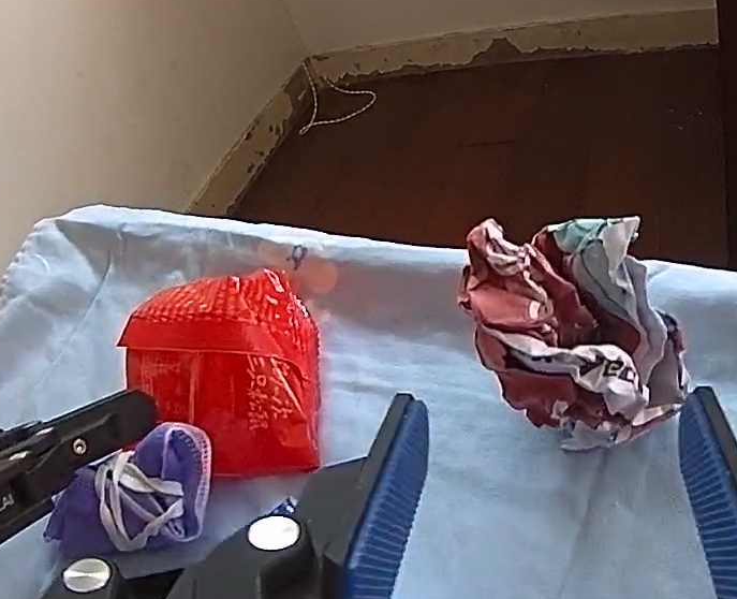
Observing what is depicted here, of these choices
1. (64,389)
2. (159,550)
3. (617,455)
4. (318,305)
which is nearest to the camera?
(617,455)

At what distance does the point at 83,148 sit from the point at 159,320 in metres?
0.893

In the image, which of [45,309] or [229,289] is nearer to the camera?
[229,289]

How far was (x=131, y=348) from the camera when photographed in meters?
0.251

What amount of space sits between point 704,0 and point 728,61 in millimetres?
790

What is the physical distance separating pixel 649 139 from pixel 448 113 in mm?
410

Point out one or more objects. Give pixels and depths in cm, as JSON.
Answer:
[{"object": "crumpled paper ball", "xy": [572, 346], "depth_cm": 16.4}, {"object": "purple mask", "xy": [143, 496], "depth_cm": 22.5}]

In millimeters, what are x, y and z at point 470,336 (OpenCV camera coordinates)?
(37, 13, 239)

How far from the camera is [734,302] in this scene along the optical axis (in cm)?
18.8

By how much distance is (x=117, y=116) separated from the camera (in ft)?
3.483

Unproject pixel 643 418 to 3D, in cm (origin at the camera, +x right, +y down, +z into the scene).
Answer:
(7.3, 3.4, 16.8)

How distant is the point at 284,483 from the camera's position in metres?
0.234

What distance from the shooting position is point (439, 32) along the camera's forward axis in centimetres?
130.7

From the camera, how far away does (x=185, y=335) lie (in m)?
0.244

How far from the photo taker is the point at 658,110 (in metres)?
0.994

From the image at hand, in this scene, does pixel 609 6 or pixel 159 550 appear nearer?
pixel 159 550

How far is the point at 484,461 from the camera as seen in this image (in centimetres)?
20.8

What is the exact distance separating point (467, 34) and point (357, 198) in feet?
1.429
